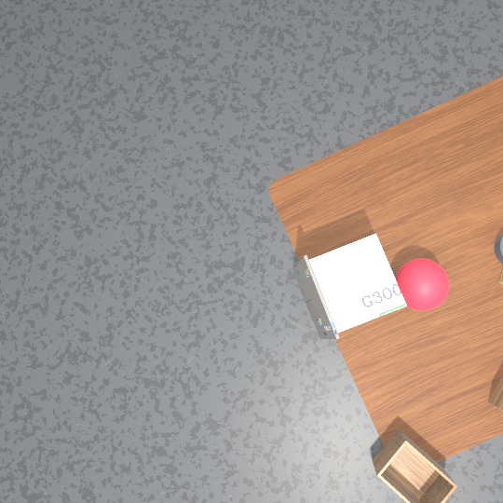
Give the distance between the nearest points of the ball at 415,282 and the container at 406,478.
15.4 centimeters
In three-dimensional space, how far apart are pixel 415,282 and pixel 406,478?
25.2 centimeters
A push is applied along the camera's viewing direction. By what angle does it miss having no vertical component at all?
78 deg
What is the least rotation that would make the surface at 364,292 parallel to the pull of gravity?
90 deg
